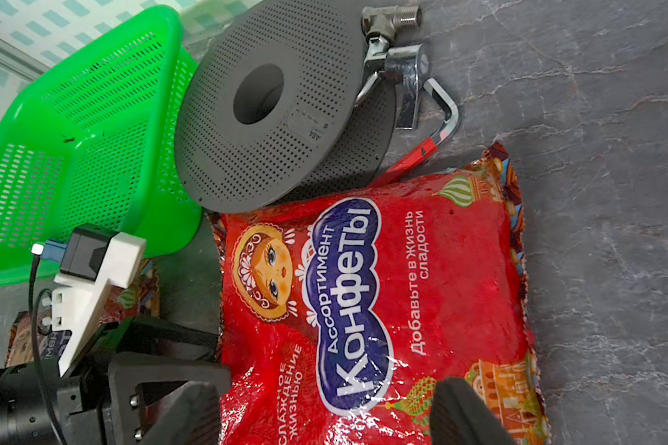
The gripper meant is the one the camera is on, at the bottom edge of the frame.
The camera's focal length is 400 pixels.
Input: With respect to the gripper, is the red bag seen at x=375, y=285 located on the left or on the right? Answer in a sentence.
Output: With the gripper as reference, the red bag seen at x=375, y=285 sits to the right.
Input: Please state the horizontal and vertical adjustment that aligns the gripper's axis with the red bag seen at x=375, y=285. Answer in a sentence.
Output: To center the red bag seen at x=375, y=285 on the tool axis, the gripper moves 2.9 cm right and 6.8 cm down.
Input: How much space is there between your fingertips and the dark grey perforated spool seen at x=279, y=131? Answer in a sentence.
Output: The Euclidean distance from the gripper fingertips to the dark grey perforated spool seen at x=279, y=131 is 24.0 cm.
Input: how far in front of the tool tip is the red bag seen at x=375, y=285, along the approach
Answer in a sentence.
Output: The axial distance from the jaws to the red bag seen at x=375, y=285 is 12.9 cm.
